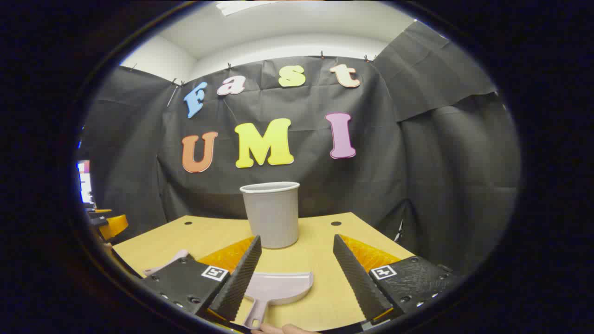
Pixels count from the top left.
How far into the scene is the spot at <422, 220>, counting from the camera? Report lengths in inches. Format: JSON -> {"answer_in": 23.9}
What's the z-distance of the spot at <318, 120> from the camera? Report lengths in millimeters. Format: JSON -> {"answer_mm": 783}
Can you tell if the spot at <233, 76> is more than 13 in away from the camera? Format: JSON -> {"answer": true}
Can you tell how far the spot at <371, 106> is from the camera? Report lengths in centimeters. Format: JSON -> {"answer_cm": 74.5}
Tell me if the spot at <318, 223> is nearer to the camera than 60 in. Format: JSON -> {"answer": true}
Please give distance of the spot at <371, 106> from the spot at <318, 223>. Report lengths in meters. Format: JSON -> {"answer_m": 0.828}
